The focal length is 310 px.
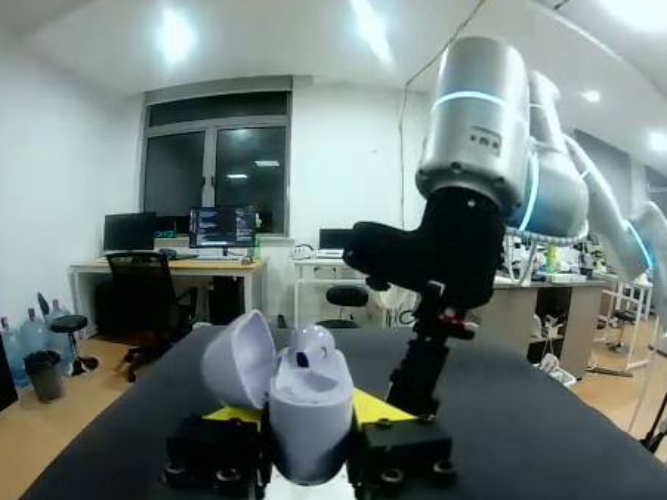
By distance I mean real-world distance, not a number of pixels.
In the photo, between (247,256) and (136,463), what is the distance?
7.201ft

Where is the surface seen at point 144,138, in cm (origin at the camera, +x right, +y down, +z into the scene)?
(-201.1, -126.0, 277.0)

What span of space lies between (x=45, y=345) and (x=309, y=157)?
2.65 m

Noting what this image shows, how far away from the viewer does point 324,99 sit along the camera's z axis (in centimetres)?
272.1

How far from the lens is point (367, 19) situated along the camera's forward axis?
1.75 metres

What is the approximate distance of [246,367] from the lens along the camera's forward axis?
9.3 centimetres

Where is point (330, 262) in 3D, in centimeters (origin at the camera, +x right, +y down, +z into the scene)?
(-2.1, 8.9, 221.2)

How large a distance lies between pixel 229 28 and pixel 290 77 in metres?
0.99

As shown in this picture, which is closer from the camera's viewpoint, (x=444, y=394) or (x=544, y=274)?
(x=444, y=394)

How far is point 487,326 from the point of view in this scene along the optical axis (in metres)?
1.43

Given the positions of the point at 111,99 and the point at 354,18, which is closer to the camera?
the point at 354,18

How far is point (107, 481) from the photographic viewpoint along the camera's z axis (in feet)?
0.55

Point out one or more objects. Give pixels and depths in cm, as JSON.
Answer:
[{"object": "case", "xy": [311, 414], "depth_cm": 7.9}]

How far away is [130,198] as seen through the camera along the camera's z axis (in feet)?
9.11

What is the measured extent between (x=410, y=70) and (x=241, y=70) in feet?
5.02

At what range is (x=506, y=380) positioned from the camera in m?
0.41

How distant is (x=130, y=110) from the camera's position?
2.61m

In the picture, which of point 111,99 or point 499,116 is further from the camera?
point 111,99
